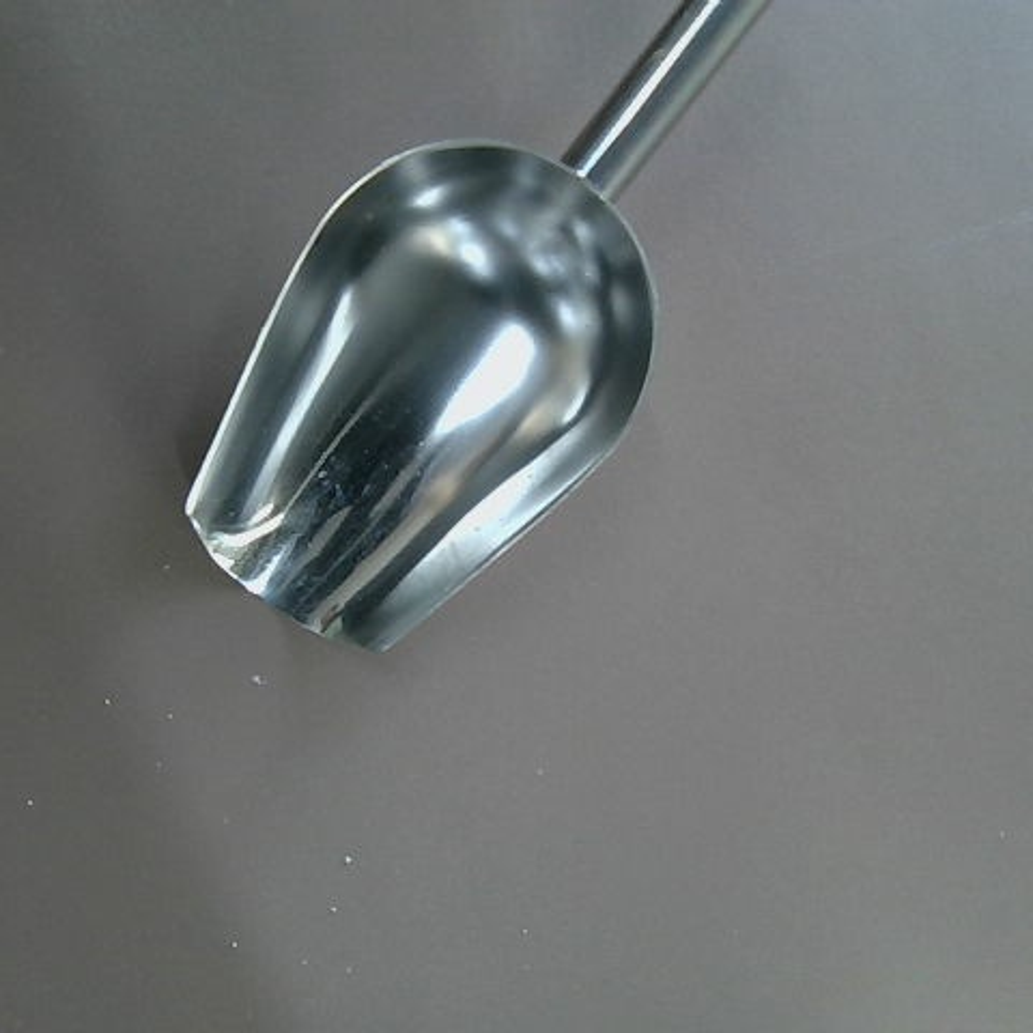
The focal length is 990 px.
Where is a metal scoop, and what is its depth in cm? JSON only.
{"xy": [422, 463], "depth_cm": 27.6}
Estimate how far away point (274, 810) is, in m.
0.303
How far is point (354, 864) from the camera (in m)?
0.307
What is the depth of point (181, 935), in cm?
30.2
